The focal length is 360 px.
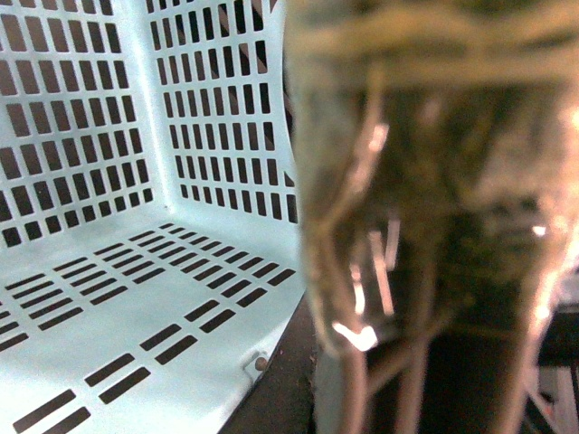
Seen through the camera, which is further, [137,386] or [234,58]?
[234,58]

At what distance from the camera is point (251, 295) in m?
0.261

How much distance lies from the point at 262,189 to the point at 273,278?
7.9 centimetres

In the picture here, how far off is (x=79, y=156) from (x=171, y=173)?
0.085 m

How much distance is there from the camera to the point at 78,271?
0.958 ft

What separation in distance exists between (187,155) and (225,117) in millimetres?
61

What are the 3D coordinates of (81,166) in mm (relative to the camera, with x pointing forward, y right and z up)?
(307, -177, 47)

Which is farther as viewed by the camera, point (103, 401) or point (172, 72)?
point (172, 72)

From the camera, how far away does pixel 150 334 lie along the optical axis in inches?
8.83

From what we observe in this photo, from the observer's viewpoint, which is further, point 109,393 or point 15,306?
point 15,306

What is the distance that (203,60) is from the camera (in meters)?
0.298

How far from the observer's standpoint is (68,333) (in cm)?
22.7

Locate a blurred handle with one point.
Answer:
[426,181]

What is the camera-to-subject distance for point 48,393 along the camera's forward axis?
182 mm

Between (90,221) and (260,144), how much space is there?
0.168 m

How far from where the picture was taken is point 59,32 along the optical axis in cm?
27.4

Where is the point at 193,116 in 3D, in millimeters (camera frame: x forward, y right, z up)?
(325, -87, 96)

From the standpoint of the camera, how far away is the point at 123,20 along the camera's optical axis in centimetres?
30.5
